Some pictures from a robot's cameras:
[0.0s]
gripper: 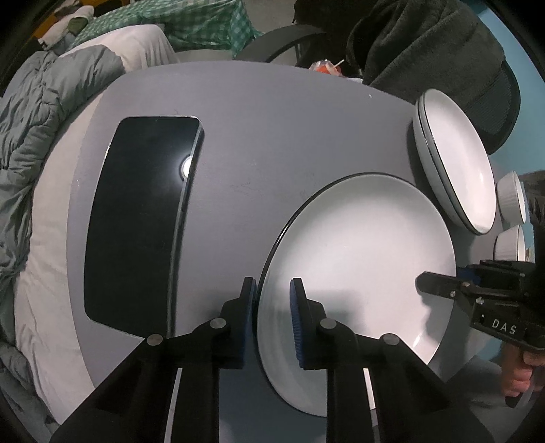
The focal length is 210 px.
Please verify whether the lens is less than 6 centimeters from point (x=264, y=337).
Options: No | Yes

No

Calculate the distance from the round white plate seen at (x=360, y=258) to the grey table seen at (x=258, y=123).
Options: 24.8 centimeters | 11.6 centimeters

11.6 centimeters

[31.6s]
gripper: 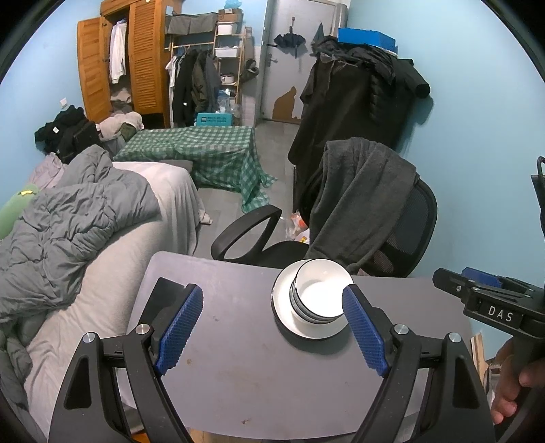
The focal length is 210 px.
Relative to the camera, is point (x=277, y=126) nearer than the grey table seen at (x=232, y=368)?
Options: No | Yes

No

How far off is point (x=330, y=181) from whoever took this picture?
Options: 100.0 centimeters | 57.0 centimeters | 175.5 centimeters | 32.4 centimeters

57.0 centimeters

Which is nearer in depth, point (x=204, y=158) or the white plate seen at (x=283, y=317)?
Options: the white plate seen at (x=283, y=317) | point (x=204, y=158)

the white plate seen at (x=283, y=317)

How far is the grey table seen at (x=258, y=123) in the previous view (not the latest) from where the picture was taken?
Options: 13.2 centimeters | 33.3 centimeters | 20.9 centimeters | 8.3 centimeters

13.2 centimeters

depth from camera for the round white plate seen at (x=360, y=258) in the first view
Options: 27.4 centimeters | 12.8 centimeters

12.8 centimeters

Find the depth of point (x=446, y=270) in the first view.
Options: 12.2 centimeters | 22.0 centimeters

12.2 centimeters

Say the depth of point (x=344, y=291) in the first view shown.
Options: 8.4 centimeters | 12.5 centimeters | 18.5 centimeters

12.5 centimeters

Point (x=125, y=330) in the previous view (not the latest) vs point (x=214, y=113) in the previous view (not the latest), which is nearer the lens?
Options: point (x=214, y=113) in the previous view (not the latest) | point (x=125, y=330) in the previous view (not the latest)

point (x=125, y=330) in the previous view (not the latest)

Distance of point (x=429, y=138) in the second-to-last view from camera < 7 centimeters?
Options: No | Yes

No

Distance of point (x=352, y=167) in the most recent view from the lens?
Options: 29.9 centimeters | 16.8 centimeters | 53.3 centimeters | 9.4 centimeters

53.3 centimeters

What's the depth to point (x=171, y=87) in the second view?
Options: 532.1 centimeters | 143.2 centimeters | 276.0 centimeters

143.2 centimeters

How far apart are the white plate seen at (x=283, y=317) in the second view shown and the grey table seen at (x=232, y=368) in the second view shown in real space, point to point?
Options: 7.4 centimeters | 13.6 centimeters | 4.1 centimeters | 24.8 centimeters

13.6 centimeters

